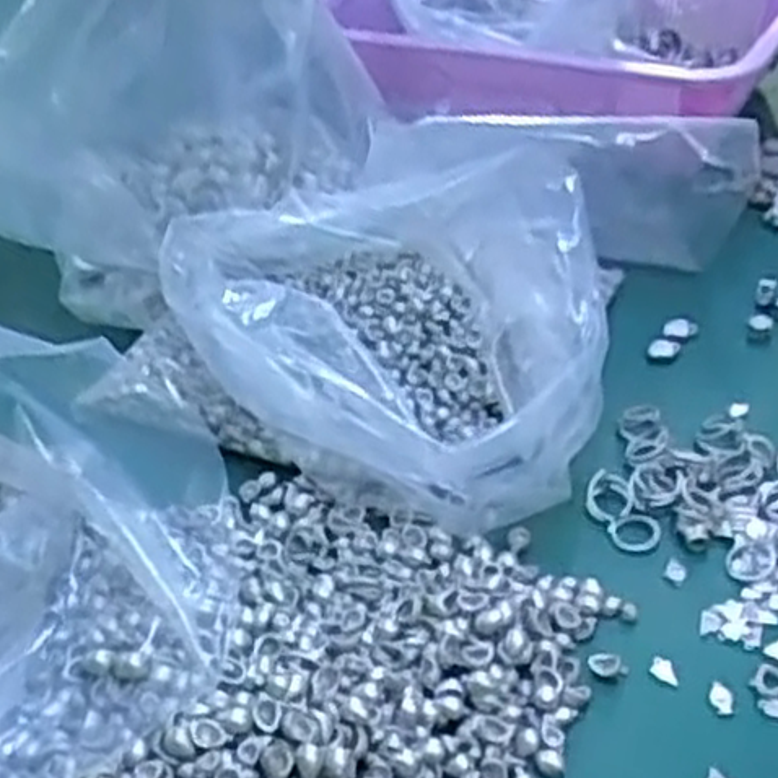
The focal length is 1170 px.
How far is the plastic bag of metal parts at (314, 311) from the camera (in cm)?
55.7
